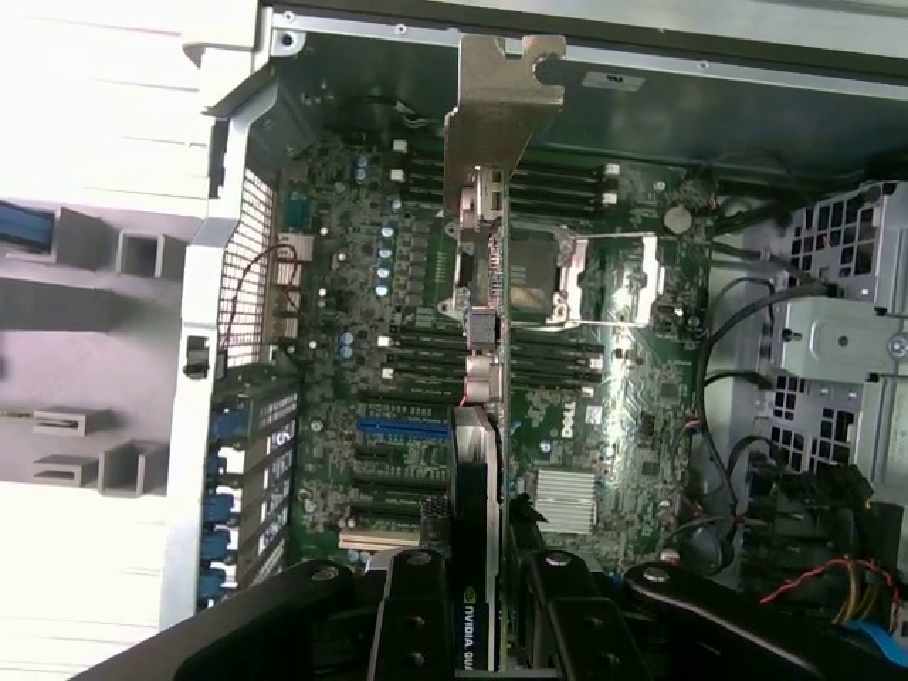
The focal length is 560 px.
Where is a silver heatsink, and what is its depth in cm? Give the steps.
Pixel: (559, 495)
Opposite edges: (562, 534), (568, 471)
Apparent span = √((568 − 562)² + (534 − 471)²) = 63 px
Real span ≈ 4.6 cm
Distance = focal length × real span / apparent span = 560 × 4.6 / 63 = 40.9 cm
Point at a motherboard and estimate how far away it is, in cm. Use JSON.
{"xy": [626, 424], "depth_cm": 40.5}
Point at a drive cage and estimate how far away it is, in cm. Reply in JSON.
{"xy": [851, 312], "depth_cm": 32.5}
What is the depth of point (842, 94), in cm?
25.6
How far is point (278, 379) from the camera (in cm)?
35.5
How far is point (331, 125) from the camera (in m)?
0.386
